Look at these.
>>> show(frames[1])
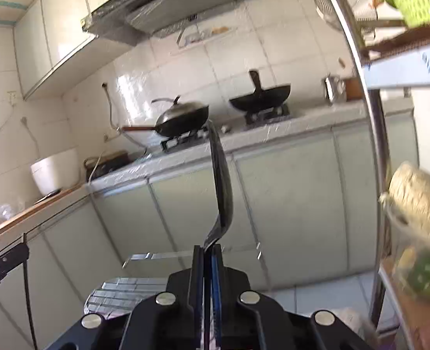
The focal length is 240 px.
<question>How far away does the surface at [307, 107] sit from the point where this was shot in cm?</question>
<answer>The camera is 127.4 cm from the surface at [307, 107].</answer>
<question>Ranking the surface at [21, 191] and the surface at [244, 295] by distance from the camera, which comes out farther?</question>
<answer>The farther one is the surface at [21, 191].</answer>
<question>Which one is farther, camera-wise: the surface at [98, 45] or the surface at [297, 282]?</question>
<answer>It's the surface at [98, 45].</answer>
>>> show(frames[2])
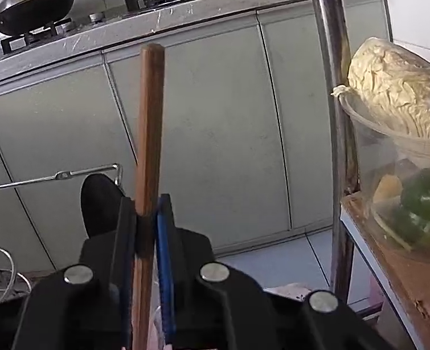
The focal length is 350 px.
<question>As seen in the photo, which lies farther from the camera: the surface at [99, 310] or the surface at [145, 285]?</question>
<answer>The surface at [145, 285] is deeper.</answer>
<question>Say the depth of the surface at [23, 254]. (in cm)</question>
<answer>Close to 104.2 cm.</answer>
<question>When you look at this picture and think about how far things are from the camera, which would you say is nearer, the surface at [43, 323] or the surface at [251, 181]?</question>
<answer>The surface at [43, 323], by the look of it.</answer>
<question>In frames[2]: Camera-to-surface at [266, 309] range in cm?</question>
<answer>Approximately 7.5 cm.</answer>
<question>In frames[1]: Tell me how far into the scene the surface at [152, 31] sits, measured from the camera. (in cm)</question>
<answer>The surface at [152, 31] sits about 126.4 cm away.</answer>
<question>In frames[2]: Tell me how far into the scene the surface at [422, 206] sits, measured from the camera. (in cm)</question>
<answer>Depth: 30.9 cm.</answer>
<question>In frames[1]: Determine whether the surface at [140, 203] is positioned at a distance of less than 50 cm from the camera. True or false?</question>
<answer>False</answer>
